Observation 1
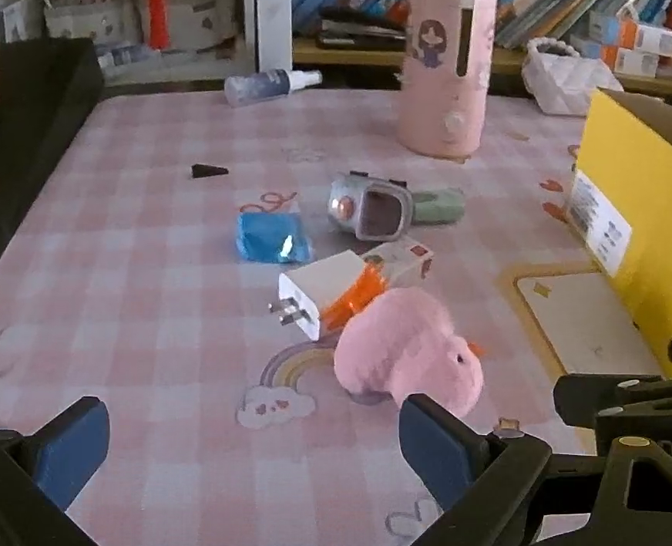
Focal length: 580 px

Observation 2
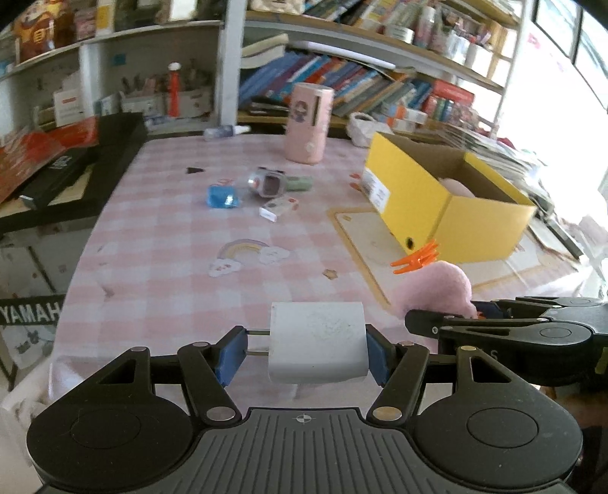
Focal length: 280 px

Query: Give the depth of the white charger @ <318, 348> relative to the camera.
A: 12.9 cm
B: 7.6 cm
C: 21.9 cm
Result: A
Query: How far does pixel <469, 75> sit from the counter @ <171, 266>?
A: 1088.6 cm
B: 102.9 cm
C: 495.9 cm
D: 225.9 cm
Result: B
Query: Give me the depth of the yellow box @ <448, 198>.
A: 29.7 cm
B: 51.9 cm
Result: A
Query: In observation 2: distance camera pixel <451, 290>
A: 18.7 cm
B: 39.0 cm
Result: A
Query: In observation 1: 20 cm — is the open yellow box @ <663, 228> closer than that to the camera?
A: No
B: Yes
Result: A
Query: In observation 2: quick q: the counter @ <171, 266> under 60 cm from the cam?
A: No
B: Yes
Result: B
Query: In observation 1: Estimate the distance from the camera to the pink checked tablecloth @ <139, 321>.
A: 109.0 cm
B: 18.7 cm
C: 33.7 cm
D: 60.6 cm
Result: C
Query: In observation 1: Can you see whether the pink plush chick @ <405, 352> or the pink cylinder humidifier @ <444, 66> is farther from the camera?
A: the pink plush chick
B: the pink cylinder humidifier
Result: B
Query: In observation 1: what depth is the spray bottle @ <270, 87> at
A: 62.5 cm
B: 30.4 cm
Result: A
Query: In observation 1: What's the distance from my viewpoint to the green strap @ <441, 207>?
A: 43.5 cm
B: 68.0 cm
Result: A
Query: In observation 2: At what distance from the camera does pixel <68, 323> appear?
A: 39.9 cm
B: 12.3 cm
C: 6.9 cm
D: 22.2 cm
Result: D
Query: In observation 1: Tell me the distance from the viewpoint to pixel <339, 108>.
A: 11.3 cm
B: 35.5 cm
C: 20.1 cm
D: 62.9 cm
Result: D
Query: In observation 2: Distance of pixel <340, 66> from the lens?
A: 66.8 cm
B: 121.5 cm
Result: A
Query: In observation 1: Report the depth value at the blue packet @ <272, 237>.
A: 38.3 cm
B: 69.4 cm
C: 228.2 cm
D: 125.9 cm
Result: A
